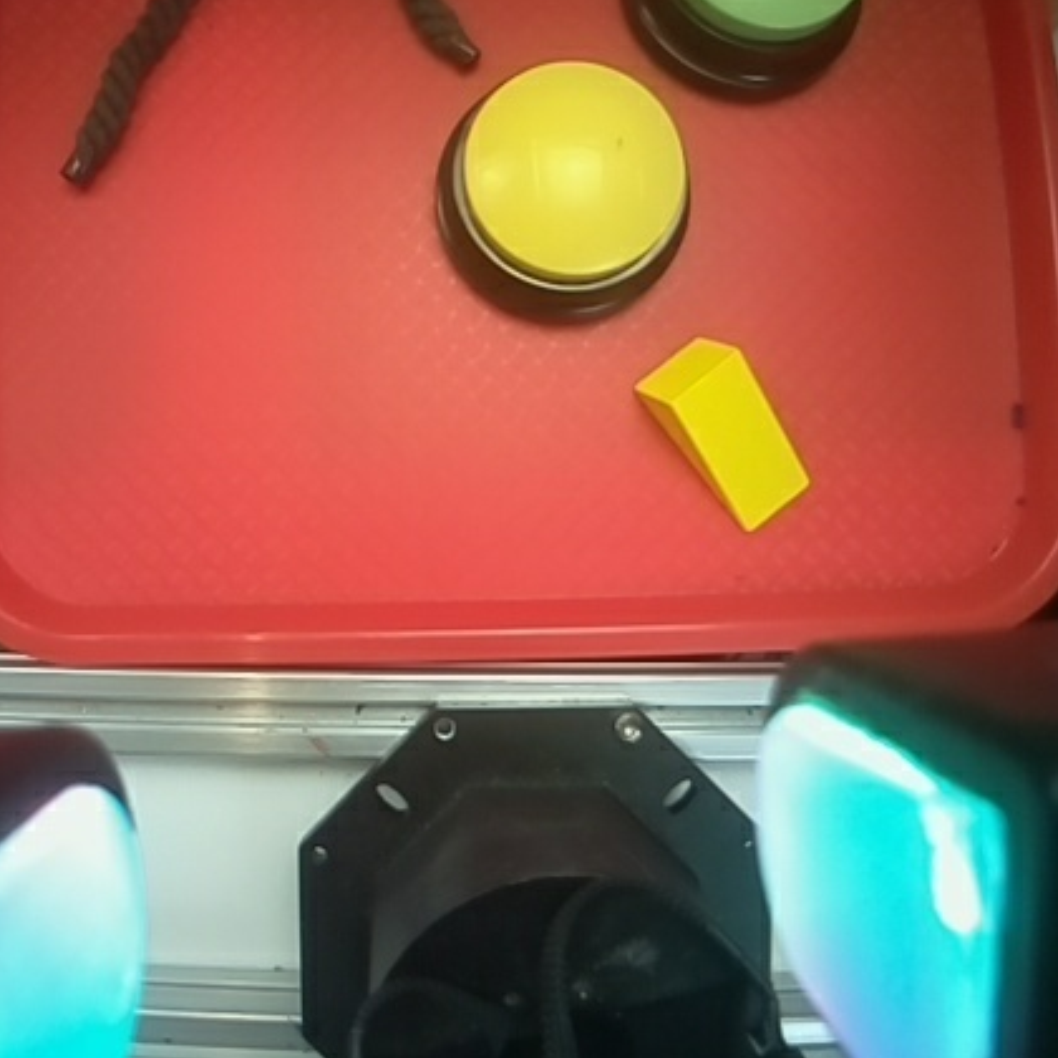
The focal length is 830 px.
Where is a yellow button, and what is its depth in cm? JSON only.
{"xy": [573, 180], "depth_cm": 25.9}
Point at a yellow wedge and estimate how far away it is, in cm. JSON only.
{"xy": [726, 434], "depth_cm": 27.8}
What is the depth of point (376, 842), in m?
0.271
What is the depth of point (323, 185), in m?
0.294
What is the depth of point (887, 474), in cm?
29.0
